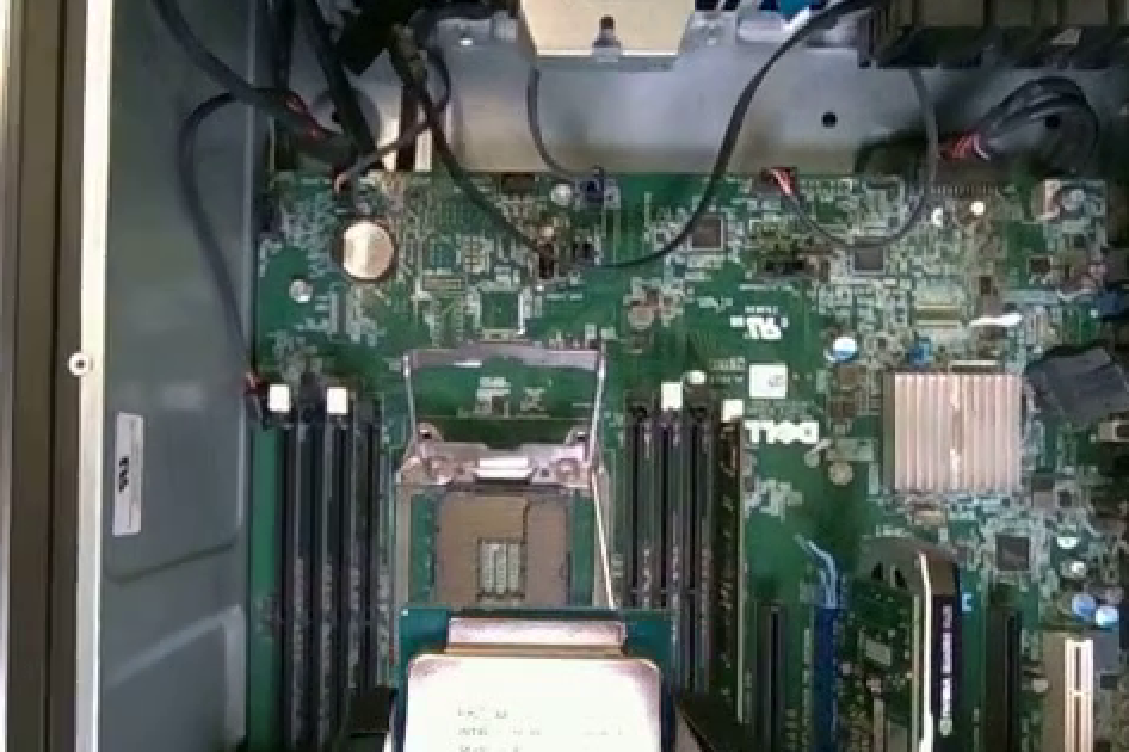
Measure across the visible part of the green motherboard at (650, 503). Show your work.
Physical size ≈ 31.2 cm
Edges: (251, 497), (1120, 512)
Size in pixels = √((1120 - 251)² + (512 - 497)²) = 869 px
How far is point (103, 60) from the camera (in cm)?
19.5
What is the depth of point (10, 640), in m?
0.193
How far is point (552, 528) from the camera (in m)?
0.338
